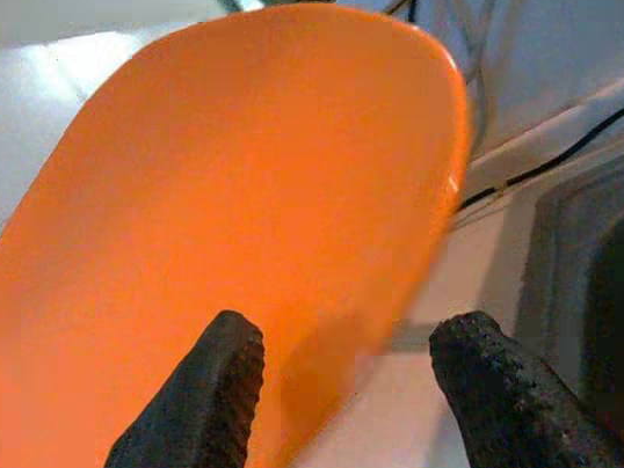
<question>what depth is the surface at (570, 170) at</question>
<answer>Somewhere near 38.0 centimetres.</answer>
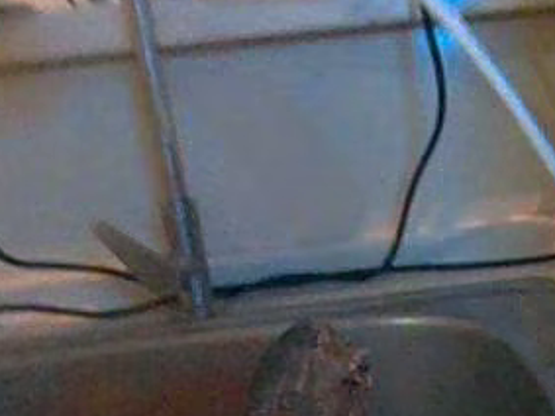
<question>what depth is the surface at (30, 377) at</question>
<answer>Somewhere near 57.7 centimetres.</answer>
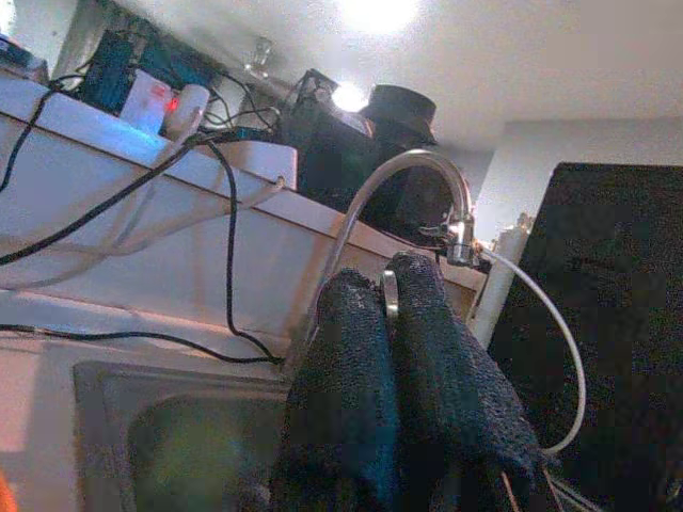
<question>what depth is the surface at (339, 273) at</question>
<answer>Somewhere near 10.2 centimetres.</answer>
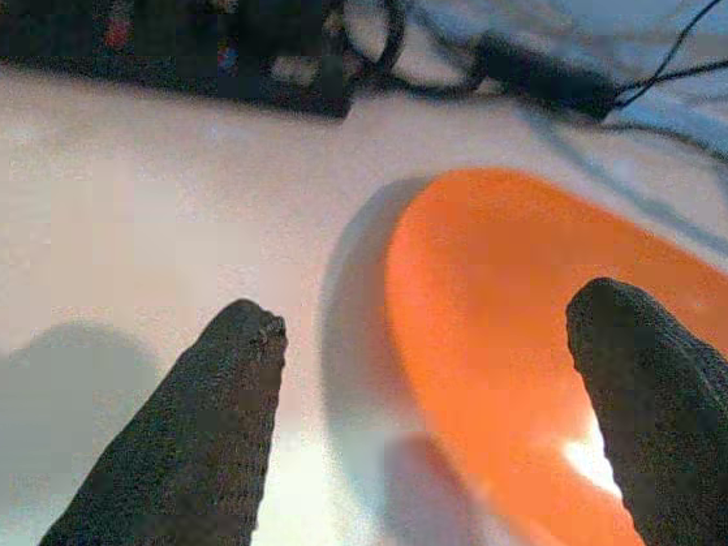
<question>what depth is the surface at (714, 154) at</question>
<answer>Somewhere near 47.3 centimetres.</answer>
